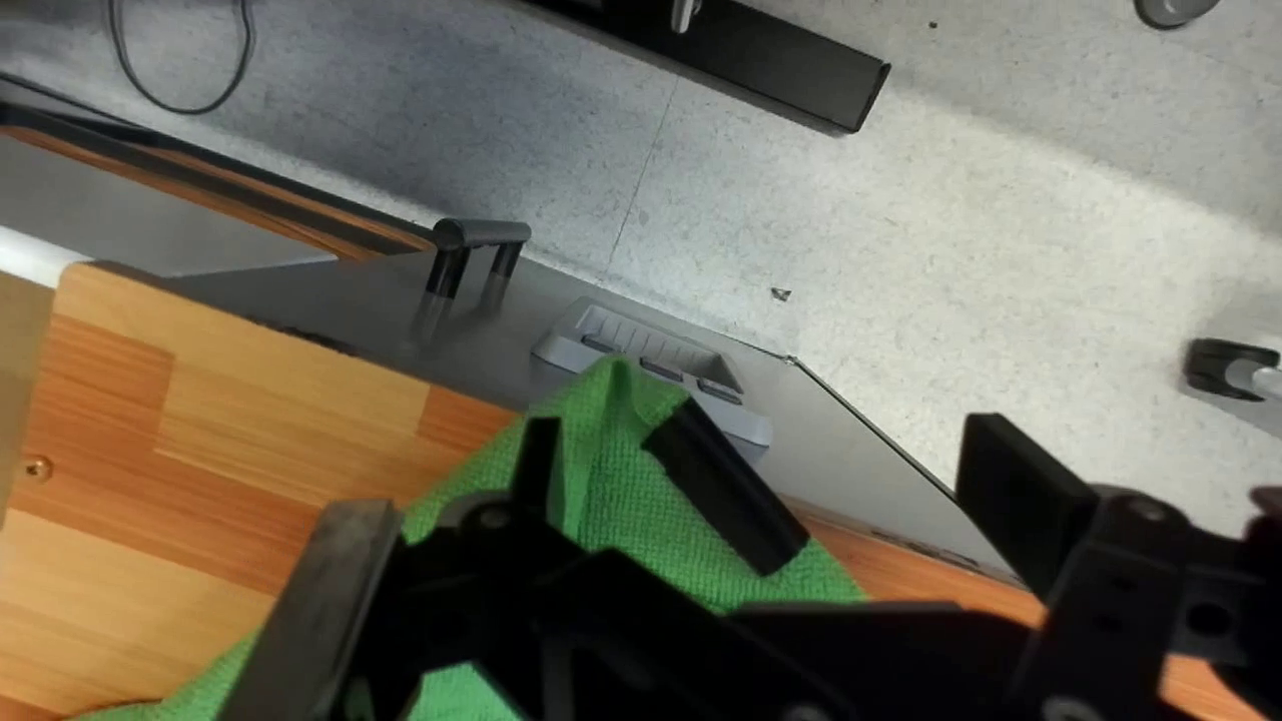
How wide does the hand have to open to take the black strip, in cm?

1.8 centimetres

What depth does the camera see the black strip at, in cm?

19.2 centimetres

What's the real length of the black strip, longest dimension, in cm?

4.9 centimetres

